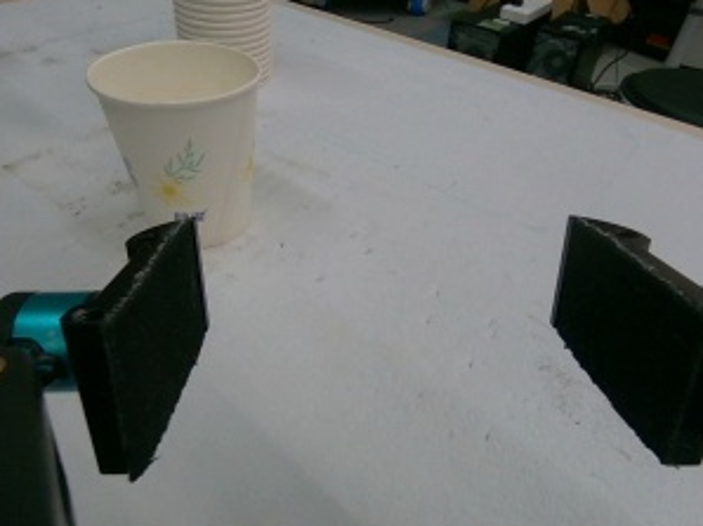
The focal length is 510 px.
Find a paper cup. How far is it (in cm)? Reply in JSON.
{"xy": [175, 86], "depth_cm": 25.2}
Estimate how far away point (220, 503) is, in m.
0.166
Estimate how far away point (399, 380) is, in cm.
20.5
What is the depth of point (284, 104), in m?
0.385
